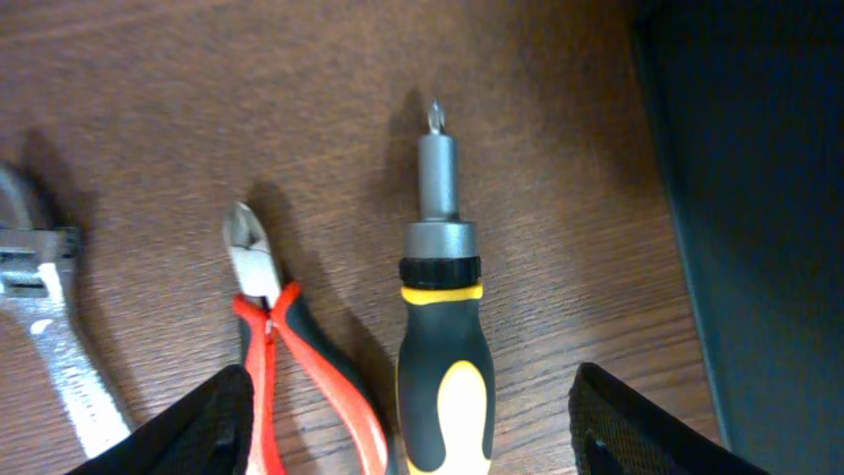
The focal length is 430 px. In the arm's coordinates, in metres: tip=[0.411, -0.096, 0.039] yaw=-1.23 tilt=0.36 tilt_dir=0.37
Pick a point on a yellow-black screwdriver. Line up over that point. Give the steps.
Yellow-black screwdriver: at (443, 374)
Where the gripper would land: (420, 349)
Offset right in the image ≈ 0.006 m
Offset up in the image ≈ -0.006 m
Image right, in the arm's axes = (cos(yaw), sin(yaw)) = (cos(-1.23), sin(-1.23)) = (0.334, -0.942)
Image up, in the arm's axes = (-sin(yaw), cos(yaw)) = (0.942, 0.334)
Move = offset right · image right + offset up · image up = 0.006 · (0.334, -0.942) + (-0.006) · (0.942, 0.334) = (-0.004, -0.008) m
New position = tip + move = (0.411, -0.096) + (-0.004, -0.008) = (0.407, -0.104) m
Length of the move = √((-0.004)² + (-0.008)²) = 0.009 m
Lined up before the move (within 0.02 m)? 0.009 < 0.02, so yes
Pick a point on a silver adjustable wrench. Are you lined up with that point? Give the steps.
Silver adjustable wrench: at (40, 246)
Where the gripper would land: (420, 349)
Offset right in the image ≈ -0.116 m
Offset up in the image ≈ 0.025 m
Image right, in the arm's axes = (cos(yaw), sin(yaw)) = (cos(-1.23), sin(-1.23)) = (0.334, -0.942)
Image up, in the arm's axes = (-sin(yaw), cos(yaw)) = (0.942, 0.334)
Move = offset right · image right + offset up · image up = -0.116 · (0.334, -0.942) + 0.025 · (0.942, 0.334) = (-0.015, 0.118) m
New position = tip + move = (0.411, -0.096) + (-0.015, 0.118) = (0.396, 0.022) m
Length of the move = √((-0.015)² + 0.118²) = 0.119 m
Lined up (within 0.02 m)? 0.119 ≥ 0.02, so no
